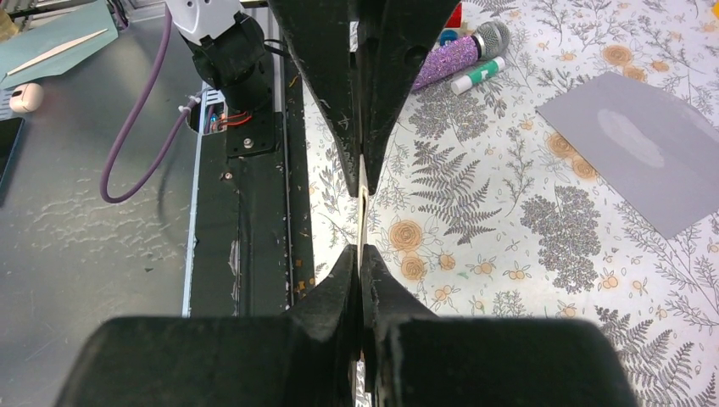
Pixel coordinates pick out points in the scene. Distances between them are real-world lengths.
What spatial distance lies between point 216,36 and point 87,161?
308 mm

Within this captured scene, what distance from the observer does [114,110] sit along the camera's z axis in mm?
586

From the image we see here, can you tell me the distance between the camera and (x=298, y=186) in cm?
49.3

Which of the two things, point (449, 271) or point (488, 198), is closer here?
point (449, 271)

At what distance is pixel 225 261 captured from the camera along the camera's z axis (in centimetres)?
45.0

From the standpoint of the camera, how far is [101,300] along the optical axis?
44.9cm

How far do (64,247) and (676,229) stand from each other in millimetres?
760

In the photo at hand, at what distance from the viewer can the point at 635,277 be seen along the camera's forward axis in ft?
1.28

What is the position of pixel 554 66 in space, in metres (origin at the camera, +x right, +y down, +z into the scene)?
(0.277, -0.204, 0.525)

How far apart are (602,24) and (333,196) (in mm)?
486

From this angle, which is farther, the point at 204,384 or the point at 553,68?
the point at 553,68

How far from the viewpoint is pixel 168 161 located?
0.53 m

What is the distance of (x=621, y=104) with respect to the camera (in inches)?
19.10

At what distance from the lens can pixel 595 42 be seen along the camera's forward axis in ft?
1.76

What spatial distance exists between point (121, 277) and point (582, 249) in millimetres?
556

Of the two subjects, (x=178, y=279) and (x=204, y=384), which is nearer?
(x=204, y=384)

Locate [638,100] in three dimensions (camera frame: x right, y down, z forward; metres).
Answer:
(0.368, -0.144, 0.485)

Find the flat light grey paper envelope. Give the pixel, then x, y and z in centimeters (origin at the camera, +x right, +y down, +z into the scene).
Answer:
(643, 153), at (35.0, -6.7, 45.1)
